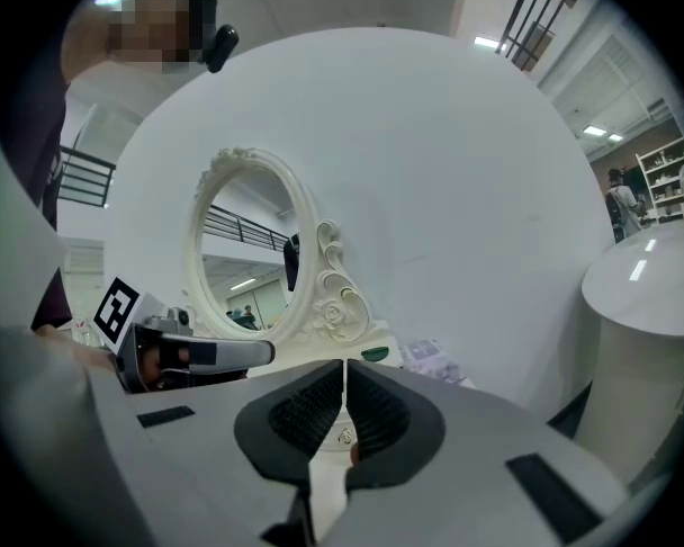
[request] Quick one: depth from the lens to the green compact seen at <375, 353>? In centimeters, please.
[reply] 31.6 centimeters
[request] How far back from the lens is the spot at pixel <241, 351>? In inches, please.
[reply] 5.1 inches
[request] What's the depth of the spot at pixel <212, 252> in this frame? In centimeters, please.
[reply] 299.3 centimeters
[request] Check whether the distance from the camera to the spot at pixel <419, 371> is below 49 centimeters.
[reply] yes
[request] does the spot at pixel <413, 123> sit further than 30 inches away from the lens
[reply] no
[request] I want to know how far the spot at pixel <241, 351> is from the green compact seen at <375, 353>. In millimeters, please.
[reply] 259 millimeters
